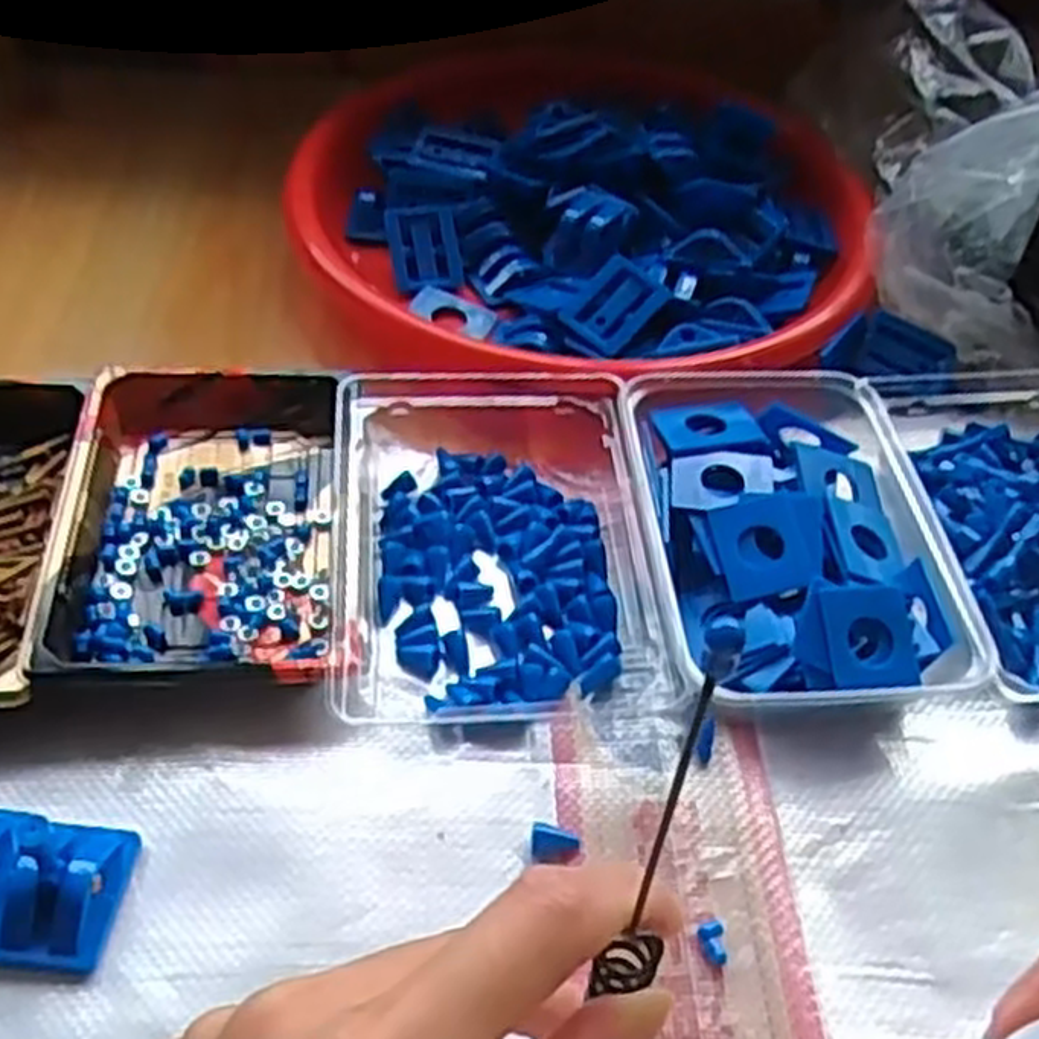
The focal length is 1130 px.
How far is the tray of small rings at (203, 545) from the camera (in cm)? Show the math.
Edge pixels: (184, 372), (184, 672)
Real size ≈ 11.7 cm
Size in the image = 672 − 372 = 300 px
Distance = focal length × real size ÷ size in the image = 1130 × 11.7 ÷ 300 = 44.1 cm
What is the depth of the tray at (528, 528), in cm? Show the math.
Edge pixels: (326, 692), (686, 692)
Real size ≈ 14.2 cm
Size in the image = 686 − 326 = 360 px
Distance = focal length × real size ÷ size in the image = 1130 × 14.2 ÷ 360 = 44.6 cm
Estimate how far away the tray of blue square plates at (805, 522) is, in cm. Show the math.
Edge pixels: (630, 385), (987, 677)
Real size ≈ 18.1 cm
Size in the image = √((987 − 630)² + (677 − 385)²) = 461 px
Distance = focal length × real size ÷ size in the image = 1130 × 18.1 ÷ 461 = 44.4 cm
